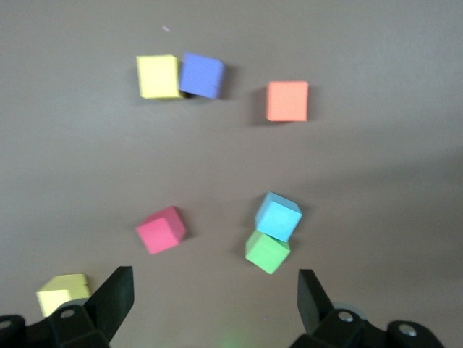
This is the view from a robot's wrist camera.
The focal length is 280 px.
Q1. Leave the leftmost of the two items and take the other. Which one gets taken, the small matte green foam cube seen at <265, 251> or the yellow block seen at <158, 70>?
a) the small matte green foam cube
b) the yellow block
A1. a) the small matte green foam cube

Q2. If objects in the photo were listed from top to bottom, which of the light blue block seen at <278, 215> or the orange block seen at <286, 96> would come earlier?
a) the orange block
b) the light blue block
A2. a) the orange block

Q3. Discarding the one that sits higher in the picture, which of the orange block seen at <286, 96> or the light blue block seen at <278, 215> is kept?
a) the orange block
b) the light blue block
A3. b) the light blue block

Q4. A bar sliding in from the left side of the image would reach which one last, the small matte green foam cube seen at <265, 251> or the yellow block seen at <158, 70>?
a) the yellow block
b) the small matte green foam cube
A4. b) the small matte green foam cube

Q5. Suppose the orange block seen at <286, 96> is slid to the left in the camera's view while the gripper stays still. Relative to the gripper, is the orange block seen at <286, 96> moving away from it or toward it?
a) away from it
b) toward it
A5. b) toward it

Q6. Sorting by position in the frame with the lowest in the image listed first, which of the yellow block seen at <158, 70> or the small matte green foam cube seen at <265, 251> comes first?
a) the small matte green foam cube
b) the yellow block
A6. a) the small matte green foam cube

